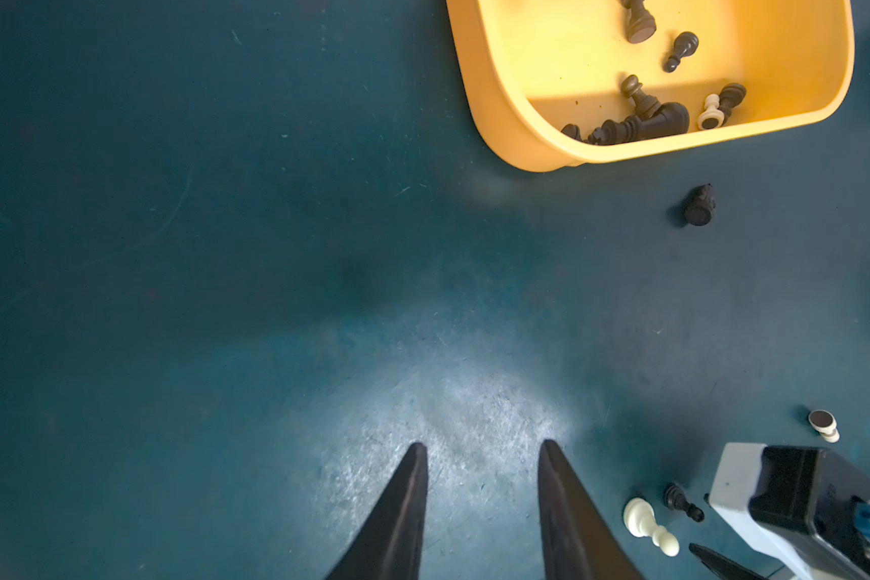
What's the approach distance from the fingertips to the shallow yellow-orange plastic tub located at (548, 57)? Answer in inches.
7.0
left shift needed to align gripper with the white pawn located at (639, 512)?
no
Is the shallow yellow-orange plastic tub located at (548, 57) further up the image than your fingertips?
yes
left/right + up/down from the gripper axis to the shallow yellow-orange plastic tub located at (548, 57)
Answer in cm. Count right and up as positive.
[+4.0, +10.6]
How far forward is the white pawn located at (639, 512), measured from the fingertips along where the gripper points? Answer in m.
0.071
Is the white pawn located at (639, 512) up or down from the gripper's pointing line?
down
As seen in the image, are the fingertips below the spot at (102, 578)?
no
